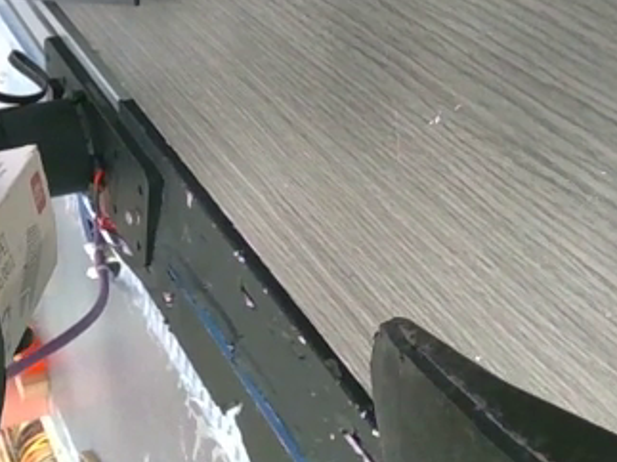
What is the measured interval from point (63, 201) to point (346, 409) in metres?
0.387

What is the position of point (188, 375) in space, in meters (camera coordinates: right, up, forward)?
(-0.071, -0.084, 0.476)

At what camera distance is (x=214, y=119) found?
1.255 feet

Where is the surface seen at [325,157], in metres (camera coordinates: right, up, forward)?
(0.005, 0.027, 0.308)

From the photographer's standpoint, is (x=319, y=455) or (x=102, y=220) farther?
(x=102, y=220)

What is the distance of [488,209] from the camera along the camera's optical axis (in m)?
0.240

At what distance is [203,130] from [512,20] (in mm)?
208

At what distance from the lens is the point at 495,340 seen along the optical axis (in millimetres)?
249

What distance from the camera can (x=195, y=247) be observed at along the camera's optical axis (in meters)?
0.435

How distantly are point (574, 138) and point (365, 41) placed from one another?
0.087 m

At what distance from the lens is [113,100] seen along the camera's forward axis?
1.643 feet

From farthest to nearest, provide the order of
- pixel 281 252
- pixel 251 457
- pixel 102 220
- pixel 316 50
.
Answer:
pixel 102 220, pixel 251 457, pixel 281 252, pixel 316 50

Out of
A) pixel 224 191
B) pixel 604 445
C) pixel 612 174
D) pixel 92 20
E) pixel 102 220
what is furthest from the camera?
pixel 102 220

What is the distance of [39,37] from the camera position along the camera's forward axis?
62.9 cm

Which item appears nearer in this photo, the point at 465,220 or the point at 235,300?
the point at 465,220

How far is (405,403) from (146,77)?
1.162 ft

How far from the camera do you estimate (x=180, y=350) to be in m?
0.481

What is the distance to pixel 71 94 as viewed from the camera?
1.773 feet

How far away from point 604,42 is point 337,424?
0.199 meters

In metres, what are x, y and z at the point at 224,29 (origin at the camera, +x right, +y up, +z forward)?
(-0.037, 0.087, 0.355)

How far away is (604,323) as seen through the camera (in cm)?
21.3

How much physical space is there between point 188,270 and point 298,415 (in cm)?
11.5

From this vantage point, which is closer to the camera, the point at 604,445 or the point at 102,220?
the point at 604,445
